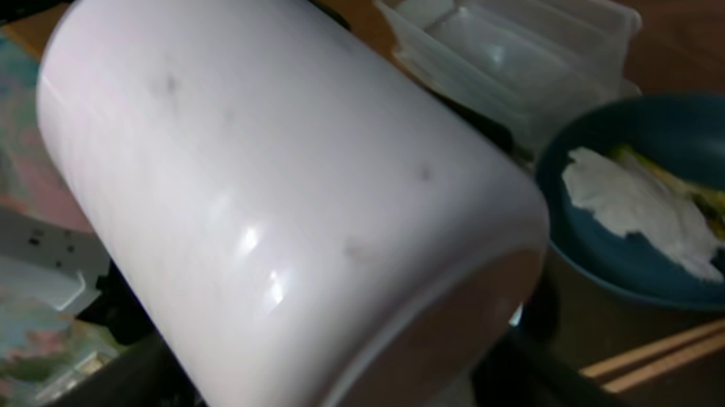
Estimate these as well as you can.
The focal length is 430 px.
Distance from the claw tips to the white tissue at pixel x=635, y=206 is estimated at 14.1 inches.
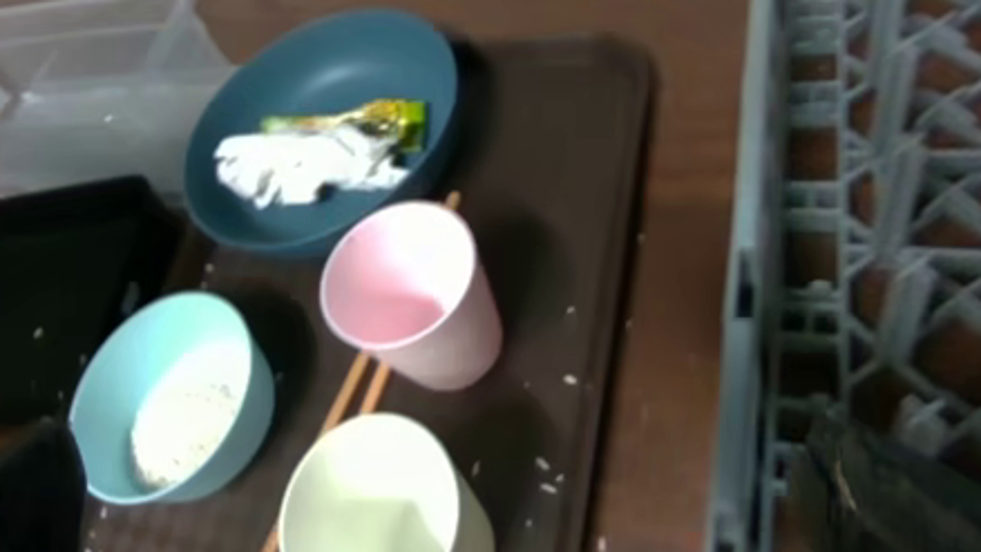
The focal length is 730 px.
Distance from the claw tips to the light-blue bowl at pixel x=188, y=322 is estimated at 14.7 inches.
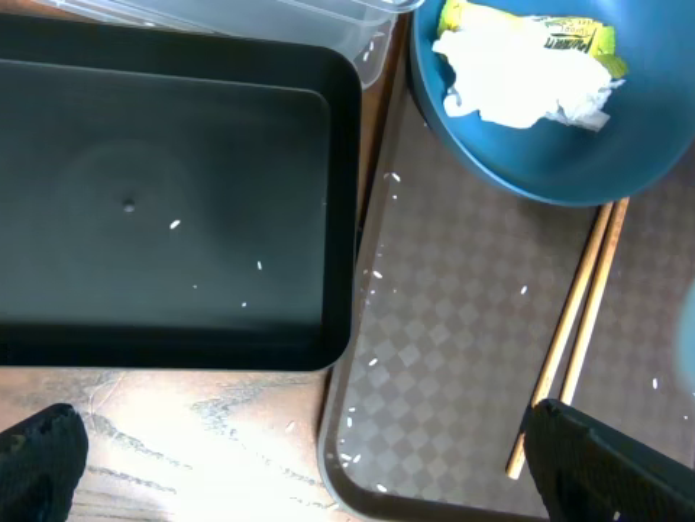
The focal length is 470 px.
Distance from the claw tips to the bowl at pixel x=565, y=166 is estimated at 12.3 inches.
